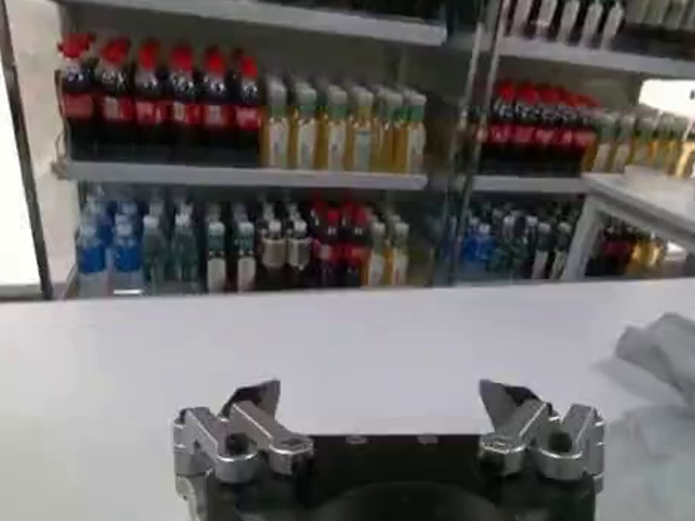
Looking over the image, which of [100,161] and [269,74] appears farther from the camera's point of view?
[269,74]

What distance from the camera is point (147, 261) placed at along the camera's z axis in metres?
1.196

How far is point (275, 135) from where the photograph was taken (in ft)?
3.875

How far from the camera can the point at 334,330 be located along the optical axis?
458 millimetres

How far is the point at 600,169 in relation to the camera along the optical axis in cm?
149.8

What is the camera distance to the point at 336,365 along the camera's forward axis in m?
0.409

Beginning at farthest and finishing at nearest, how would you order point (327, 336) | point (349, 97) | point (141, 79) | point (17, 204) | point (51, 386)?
1. point (17, 204)
2. point (349, 97)
3. point (141, 79)
4. point (327, 336)
5. point (51, 386)

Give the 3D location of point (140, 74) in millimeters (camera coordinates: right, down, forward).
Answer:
(-446, -399, 1064)

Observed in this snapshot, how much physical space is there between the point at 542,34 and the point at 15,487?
1.458 meters

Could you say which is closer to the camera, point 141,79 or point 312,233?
point 141,79

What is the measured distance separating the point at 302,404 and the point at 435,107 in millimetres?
1068

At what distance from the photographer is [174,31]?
1.322 metres

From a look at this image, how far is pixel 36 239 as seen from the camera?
1.024m

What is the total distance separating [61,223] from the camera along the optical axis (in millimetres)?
1285

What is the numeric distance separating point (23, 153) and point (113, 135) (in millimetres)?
193

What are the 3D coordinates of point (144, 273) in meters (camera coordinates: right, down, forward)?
(-0.499, 0.034, 1.211)

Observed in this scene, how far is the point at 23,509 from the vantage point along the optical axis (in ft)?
0.860

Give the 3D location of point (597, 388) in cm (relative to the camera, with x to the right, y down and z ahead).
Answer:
(21.8, 11.2, 42.1)

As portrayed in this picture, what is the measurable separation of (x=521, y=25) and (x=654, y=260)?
962 millimetres

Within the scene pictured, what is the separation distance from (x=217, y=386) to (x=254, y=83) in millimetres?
930

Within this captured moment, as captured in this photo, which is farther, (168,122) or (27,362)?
(168,122)

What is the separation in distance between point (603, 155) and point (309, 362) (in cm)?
140.3

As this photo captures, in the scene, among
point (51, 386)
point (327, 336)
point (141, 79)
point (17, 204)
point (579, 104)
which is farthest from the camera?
point (17, 204)
